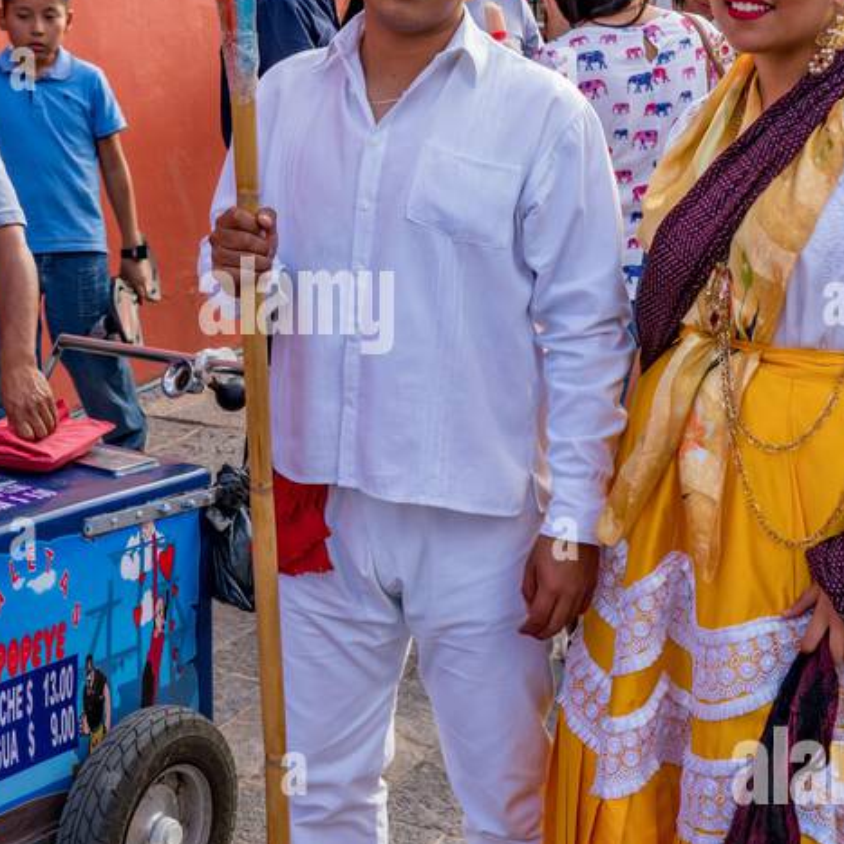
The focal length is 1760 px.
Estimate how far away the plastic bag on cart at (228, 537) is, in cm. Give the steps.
Opposite edges: (226, 463), (233, 609)
Physical span ≈ 28.7 cm
Apparent span = √((233 − 226)² + (609 − 463)²) = 146 px
Distance from the camera = focal length × physical span / apparent span = 1760 × 28.7 / 146 = 346.0 cm
